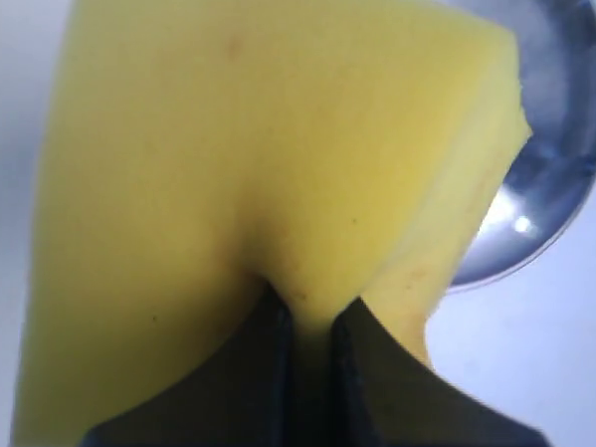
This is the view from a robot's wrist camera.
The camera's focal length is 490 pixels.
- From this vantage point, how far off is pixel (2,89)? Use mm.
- 301 millimetres.
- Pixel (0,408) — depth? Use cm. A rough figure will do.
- 30 centimetres.
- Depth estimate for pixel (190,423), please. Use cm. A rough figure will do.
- 6 centimetres.
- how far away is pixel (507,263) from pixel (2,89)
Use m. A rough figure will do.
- 0.34 metres.
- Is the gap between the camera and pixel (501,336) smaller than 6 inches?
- Nope.
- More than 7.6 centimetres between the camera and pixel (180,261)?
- Yep.
